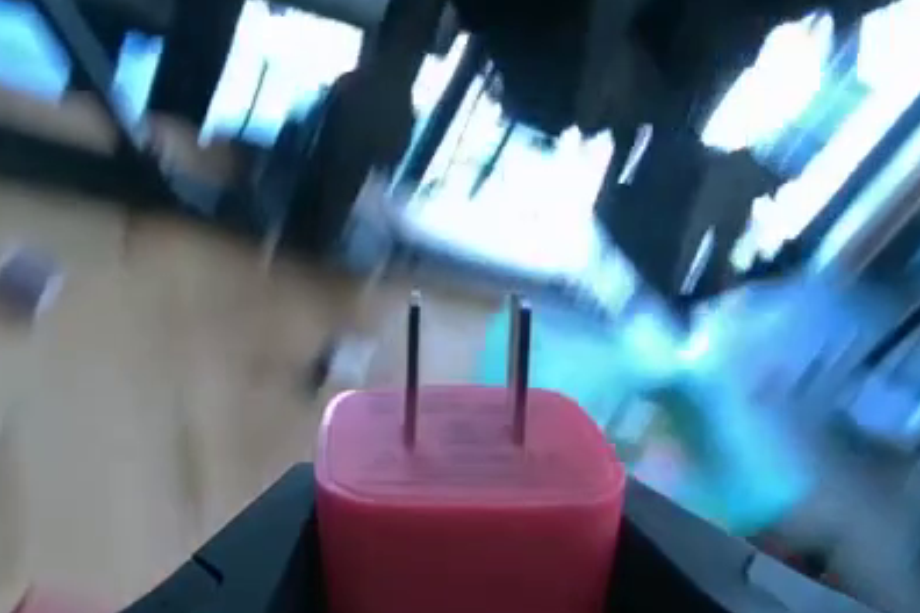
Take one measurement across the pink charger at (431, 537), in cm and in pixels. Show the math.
Actual span ~ 3.2 cm
Endpoints: (319, 537), (616, 537)
Span in the image = 616 - 319 = 297 px
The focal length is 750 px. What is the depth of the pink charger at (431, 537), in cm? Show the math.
Distance = focal length * actual span / span in the image = 750 * 3.2 / 297 = 8.1 cm
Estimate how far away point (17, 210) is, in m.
0.552
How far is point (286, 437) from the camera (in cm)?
49.8
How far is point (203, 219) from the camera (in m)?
0.645
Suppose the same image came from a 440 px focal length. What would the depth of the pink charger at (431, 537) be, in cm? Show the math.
Distance = focal length * actual span / span in the image = 440 * 3.2 / 297 = 4.7 cm
